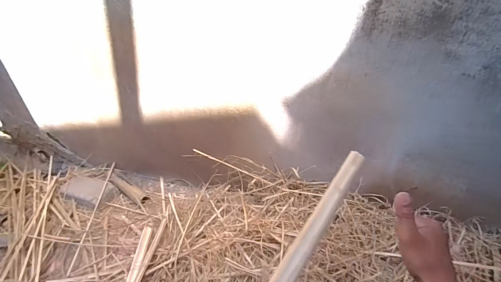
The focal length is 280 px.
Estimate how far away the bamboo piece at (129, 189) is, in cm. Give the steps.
Edge pixels: (110, 175), (145, 201)
Physical size ≈ 18.5 cm
Size in pixels = sqrt((145 - 110)^2 + (201 - 175)^2) = 44 px
Distance = focal length * physical size / size in pixels = 280 * 18.5 / 44 = 117.7 cm
